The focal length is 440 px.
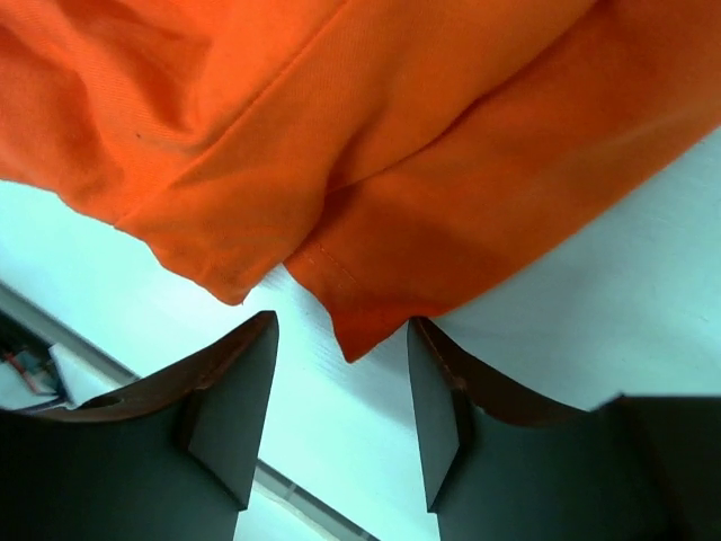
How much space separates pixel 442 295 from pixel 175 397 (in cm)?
8.1

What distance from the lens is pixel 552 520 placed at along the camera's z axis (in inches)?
1.86

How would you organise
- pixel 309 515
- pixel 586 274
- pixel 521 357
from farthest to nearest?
pixel 309 515
pixel 521 357
pixel 586 274

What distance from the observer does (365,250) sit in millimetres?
134

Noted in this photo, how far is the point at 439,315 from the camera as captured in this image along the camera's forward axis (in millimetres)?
138

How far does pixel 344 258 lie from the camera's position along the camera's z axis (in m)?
0.14

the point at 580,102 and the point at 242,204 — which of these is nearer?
the point at 580,102

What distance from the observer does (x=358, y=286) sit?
0.465 feet

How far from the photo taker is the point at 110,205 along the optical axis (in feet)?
0.40

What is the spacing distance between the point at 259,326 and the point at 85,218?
0.14m

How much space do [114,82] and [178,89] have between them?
0.57 inches

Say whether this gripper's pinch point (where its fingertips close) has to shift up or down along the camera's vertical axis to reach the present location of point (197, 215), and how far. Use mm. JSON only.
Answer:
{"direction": "up", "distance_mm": 33}

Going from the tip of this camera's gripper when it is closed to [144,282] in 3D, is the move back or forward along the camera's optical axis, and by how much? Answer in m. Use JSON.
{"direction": "forward", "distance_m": 0.067}

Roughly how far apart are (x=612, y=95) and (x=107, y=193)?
0.13 meters

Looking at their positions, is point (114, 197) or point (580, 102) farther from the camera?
point (114, 197)

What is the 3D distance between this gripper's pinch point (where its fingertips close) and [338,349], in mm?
28

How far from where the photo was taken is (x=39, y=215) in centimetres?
23.2

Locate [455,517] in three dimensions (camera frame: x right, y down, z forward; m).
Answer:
(0.017, 0.044, 0.081)

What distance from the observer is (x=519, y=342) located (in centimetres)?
13.1

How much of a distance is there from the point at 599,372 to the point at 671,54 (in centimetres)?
8.2

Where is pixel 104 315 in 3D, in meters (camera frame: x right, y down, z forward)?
(-0.155, 0.023, 0.263)

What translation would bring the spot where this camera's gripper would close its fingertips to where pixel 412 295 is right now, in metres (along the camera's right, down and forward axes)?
(0.022, -0.011, -0.012)

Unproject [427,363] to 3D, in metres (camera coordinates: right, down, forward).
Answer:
(0.016, 0.021, 0.106)

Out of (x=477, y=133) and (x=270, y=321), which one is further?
(x=270, y=321)

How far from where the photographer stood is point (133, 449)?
0.181ft

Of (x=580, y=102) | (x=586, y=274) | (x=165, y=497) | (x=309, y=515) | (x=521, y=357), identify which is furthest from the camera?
(x=309, y=515)

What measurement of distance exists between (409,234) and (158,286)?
0.14 m
